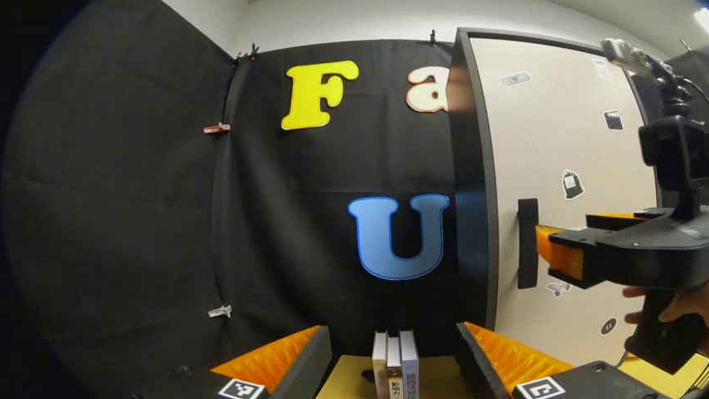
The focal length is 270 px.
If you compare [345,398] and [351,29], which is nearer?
[345,398]

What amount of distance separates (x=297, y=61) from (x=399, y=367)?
3.816 ft

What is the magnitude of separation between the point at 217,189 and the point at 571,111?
39.56 inches

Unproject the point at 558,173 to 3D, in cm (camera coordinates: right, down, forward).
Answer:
(29.9, -4.6, 30.5)

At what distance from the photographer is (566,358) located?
27.1cm

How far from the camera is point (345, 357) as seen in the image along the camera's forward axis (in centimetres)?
80.4

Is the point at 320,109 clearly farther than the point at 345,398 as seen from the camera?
Yes

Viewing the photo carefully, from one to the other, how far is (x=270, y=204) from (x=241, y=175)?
0.534 feet

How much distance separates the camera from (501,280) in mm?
331

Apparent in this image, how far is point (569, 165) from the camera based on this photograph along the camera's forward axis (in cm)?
29.8

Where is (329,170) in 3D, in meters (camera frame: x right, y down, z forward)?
(-0.083, -0.106, 0.865)

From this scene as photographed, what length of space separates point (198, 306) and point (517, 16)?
1.878m

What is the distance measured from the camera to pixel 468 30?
37.8cm

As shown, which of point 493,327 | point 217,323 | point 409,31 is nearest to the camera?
point 493,327

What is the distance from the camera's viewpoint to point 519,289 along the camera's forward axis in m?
0.288

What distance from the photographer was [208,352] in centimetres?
64.4

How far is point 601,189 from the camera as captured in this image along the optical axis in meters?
0.277

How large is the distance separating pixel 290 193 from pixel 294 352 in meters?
0.795

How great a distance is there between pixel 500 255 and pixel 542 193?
122mm

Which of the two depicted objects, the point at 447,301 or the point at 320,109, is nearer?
the point at 447,301

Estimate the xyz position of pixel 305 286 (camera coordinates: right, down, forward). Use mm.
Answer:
(-174, 335, 852)

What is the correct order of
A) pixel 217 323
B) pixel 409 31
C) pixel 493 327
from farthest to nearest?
pixel 409 31
pixel 217 323
pixel 493 327

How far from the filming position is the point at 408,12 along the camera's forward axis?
2.941 feet
